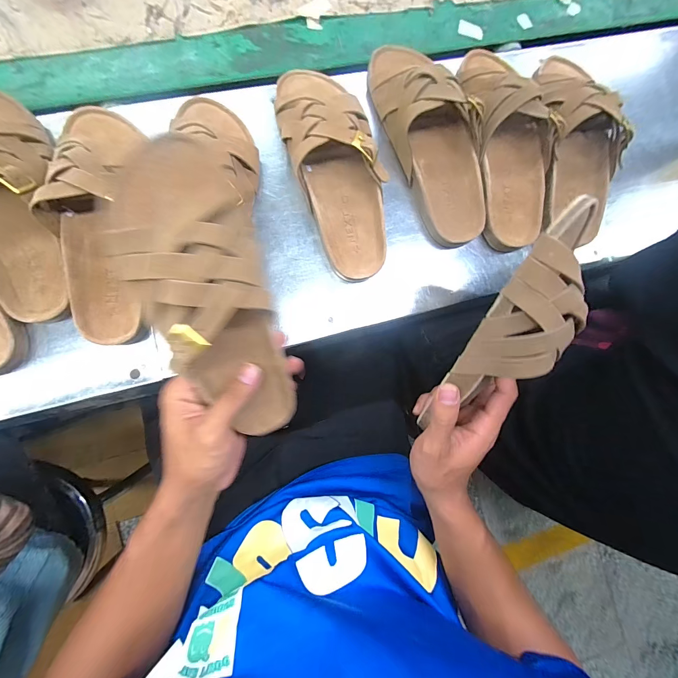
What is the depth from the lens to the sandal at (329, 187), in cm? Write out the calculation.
Opposite edges: (298, 70), (370, 278)
True span across the view: about 23.8 cm
Span in the image = sqrt((370 - 298)^2 + (278 - 70)^2) = 220 px
Focal length: about 320 px
Distance from the camera = focal length * true span / span in the image = 320 * 23.8 / 220 = 34.6 cm
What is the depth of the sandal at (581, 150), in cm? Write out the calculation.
Opposite edges: (560, 56), (585, 245)
True span across the view: about 22.6 cm
Span in the image = sqrt((585 - 560)^2 + (245 - 56)^2) = 191 px
Distance from the camera = focal length * true span / span in the image = 320 * 22.6 / 191 = 37.9 cm
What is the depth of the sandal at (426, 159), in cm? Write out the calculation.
Opposite edges: (386, 47), (471, 241)
True span across the view: about 23.9 cm
Span in the image = sqrt((471 - 386)^2 + (241 - 47)^2) = 212 px
Distance from the camera = focal length * true span / span in the image = 320 * 23.9 / 212 = 36.1 cm
